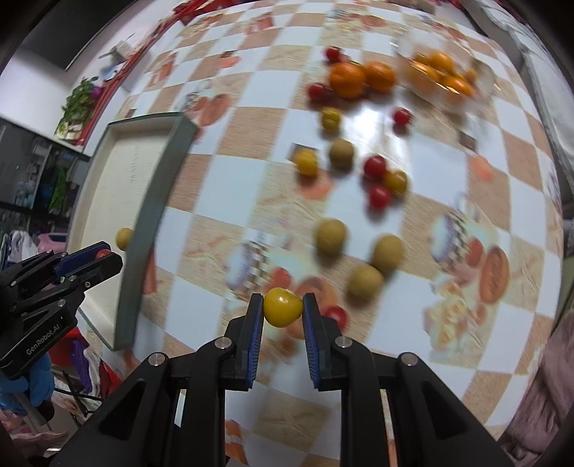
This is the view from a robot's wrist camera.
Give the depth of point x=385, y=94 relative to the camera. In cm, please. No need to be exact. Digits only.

18

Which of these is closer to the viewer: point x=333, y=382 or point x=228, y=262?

point x=333, y=382

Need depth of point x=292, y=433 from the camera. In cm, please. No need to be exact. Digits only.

16

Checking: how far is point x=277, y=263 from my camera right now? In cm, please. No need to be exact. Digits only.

18

